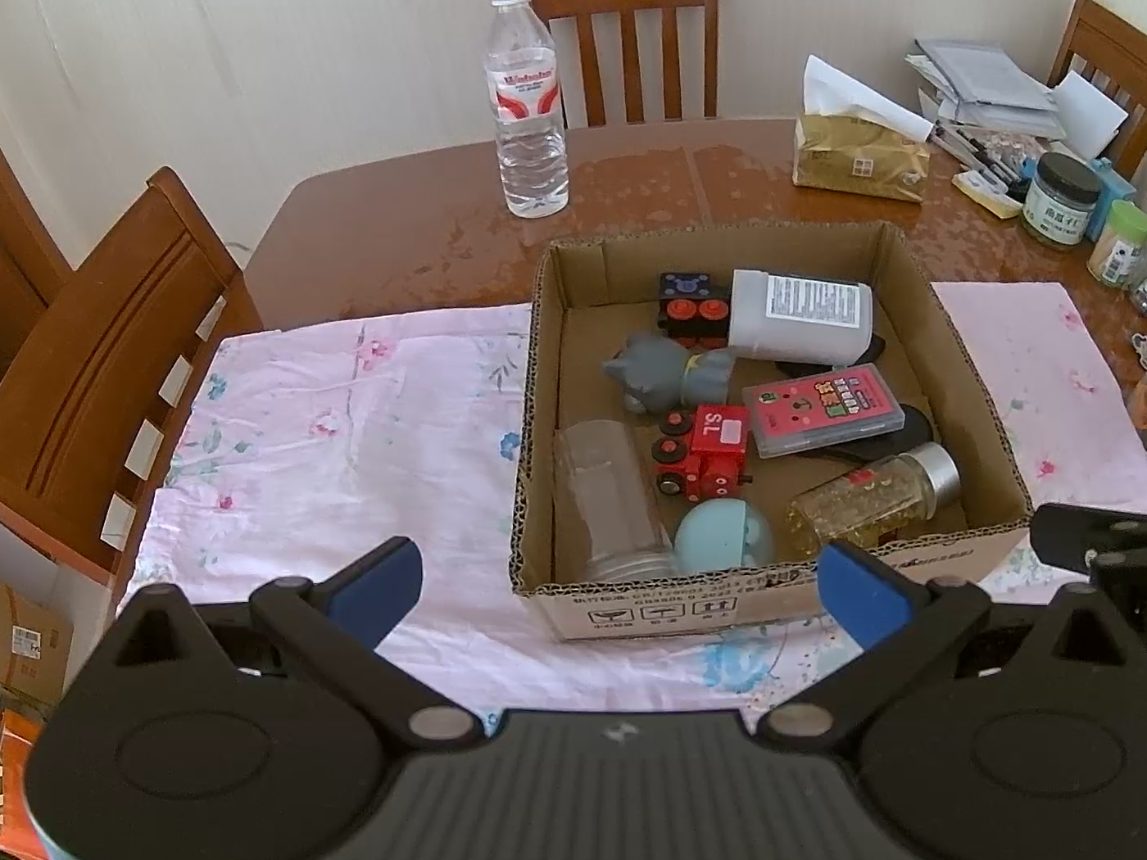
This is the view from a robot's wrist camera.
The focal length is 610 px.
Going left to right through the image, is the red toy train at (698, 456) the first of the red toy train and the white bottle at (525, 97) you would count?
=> no
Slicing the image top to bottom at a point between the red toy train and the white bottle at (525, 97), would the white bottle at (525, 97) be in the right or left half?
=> left
